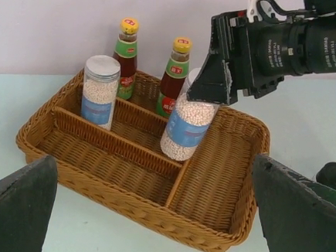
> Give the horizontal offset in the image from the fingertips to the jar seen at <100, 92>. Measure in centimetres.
left 9.2cm
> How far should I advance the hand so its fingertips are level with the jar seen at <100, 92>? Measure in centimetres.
30.9cm
